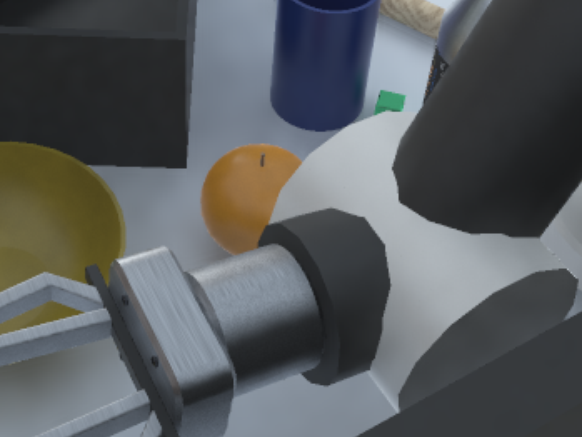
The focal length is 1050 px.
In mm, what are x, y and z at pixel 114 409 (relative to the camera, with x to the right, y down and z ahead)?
(-75, 81, 445)

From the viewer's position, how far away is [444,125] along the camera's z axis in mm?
478

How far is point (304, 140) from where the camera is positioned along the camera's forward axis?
76.9cm

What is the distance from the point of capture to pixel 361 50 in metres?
0.728

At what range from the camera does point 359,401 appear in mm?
633

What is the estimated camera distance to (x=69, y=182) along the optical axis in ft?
2.221

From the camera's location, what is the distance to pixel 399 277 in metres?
0.477

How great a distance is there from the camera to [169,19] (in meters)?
0.843

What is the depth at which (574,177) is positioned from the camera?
1.568 feet

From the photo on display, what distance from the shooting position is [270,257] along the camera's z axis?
48.3 centimetres
